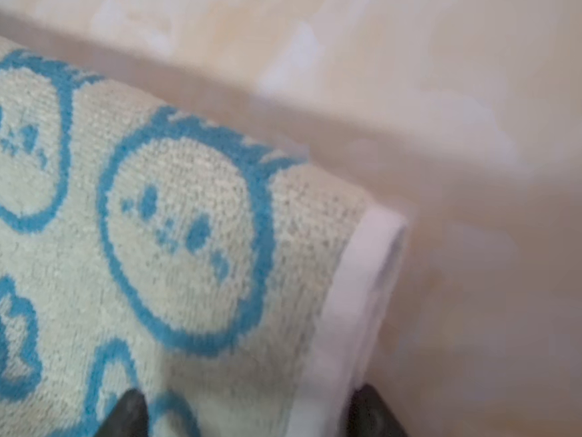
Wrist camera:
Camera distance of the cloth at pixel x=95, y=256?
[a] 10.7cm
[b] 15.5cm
a
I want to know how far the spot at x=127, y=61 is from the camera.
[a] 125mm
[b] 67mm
a
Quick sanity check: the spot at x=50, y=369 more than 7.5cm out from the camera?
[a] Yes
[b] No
a
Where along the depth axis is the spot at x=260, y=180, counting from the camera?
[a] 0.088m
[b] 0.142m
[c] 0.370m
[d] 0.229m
a
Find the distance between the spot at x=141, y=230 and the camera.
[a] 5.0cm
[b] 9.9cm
b
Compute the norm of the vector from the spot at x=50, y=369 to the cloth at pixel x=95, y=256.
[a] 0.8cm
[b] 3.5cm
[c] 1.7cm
b
